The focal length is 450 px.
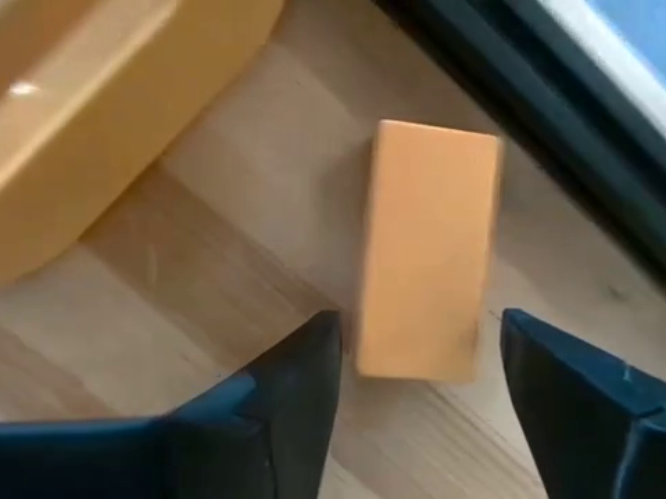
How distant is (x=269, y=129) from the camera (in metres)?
0.12

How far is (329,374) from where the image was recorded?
0.300ft

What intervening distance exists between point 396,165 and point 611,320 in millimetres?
83

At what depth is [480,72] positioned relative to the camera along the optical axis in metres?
0.12

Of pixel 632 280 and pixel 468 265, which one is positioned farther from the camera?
pixel 632 280

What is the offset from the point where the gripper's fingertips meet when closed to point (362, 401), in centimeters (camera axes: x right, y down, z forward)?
(-1.5, 2.3, 1.8)

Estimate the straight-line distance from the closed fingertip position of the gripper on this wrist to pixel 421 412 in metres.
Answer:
0.03

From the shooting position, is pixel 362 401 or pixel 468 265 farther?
pixel 362 401

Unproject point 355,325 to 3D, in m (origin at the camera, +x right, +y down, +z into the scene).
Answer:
(0.006, 0.018, 0.105)

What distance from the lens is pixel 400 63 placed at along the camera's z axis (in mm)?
122

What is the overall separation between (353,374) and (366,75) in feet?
0.27

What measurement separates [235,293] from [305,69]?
0.06 m

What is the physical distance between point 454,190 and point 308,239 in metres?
0.04

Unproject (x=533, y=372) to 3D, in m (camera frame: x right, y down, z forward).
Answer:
(0.039, 0.024, 0.083)

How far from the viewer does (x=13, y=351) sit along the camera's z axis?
0.12 metres

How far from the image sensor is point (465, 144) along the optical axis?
0.10 metres

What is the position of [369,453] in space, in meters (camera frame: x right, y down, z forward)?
(0.011, 0.057, 0.125)

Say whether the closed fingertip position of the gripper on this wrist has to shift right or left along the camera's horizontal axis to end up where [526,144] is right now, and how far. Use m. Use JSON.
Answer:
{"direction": "right", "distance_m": 0.031}

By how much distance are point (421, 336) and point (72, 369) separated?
8.9cm

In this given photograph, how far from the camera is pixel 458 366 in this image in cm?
10.2

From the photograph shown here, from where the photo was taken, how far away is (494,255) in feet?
0.41

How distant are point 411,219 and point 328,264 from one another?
0.03 meters

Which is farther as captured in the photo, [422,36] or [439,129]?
[422,36]

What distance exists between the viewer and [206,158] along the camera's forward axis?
0.12 metres

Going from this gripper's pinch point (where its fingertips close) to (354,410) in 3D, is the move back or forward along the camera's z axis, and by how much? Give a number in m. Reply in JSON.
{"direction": "forward", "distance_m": 0.018}
